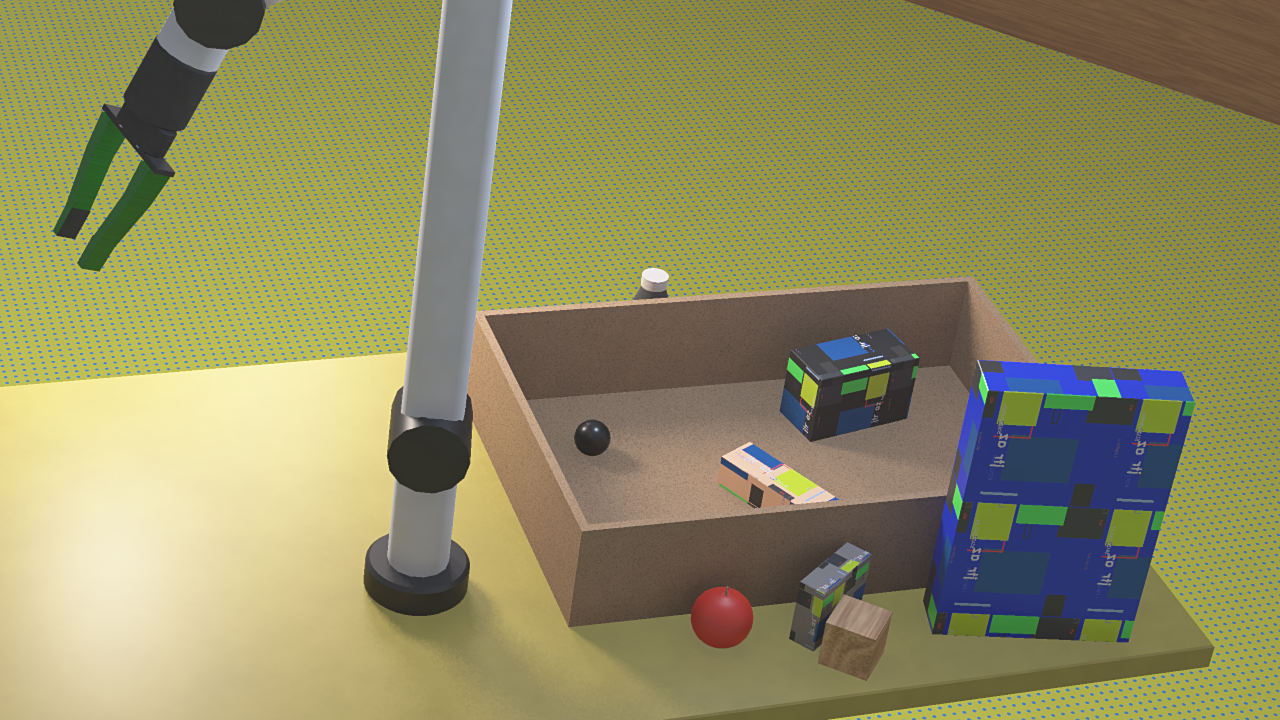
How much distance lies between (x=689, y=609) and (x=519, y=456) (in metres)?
0.246

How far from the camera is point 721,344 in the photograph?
3.145 meters

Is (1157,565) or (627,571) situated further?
(1157,565)

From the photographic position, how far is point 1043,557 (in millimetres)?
2797

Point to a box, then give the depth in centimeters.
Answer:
[1056, 500], 275.8 centimeters

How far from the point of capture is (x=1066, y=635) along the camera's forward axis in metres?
2.856

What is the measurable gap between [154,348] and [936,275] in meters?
1.497

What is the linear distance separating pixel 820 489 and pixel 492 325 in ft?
1.312

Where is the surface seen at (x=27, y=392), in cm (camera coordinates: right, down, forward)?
(-66.1, 3.5, 300.1)

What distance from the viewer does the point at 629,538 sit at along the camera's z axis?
8.982 feet

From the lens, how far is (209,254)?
197.89 inches

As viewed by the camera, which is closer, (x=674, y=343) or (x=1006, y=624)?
(x=1006, y=624)

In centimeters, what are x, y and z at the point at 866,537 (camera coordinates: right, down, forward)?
(23.1, 18.1, 283.8)

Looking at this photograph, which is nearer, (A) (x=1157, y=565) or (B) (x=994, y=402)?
(B) (x=994, y=402)

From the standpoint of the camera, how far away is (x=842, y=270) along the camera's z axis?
5256mm

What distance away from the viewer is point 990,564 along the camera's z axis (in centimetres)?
279.6

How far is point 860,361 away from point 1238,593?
5.465 feet

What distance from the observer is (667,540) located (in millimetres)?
2755

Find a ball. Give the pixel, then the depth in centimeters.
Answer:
(592, 437), 300.1 centimeters
